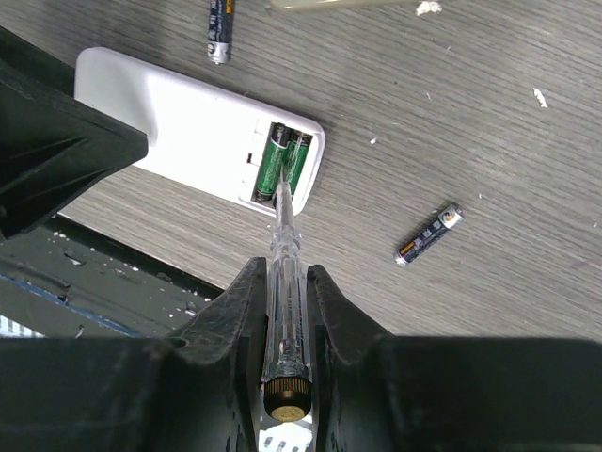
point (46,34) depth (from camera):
21.9 centimetres
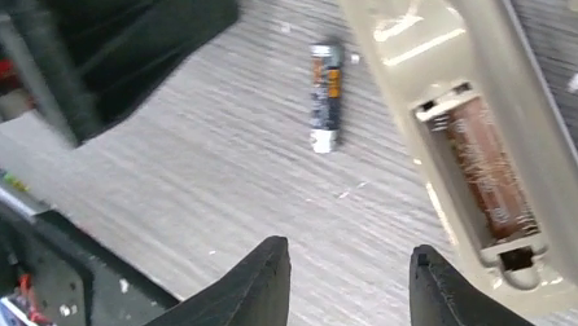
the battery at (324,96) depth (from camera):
21.5 centimetres
